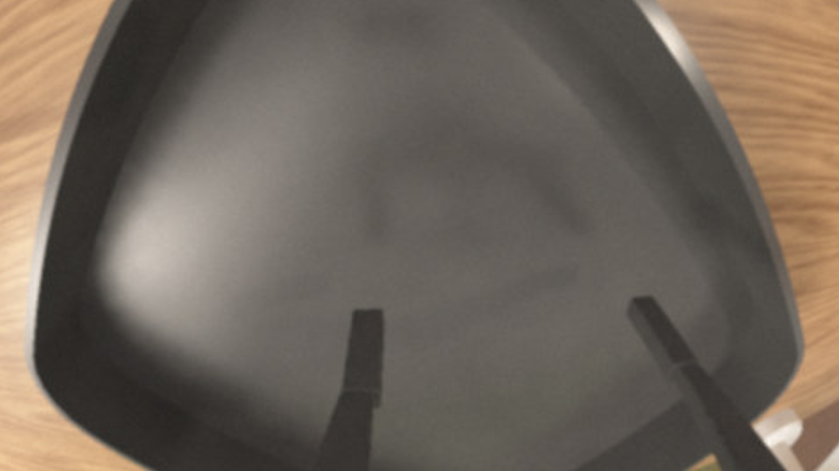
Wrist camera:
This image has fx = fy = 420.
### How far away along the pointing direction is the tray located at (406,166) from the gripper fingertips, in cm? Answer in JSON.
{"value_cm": 3}

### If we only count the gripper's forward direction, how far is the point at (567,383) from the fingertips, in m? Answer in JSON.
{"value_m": 0.03}

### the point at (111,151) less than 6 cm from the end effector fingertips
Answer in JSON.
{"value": false}

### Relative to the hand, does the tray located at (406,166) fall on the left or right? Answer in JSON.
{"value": "left"}

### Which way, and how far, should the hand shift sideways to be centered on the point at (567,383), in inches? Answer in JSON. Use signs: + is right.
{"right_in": 2}

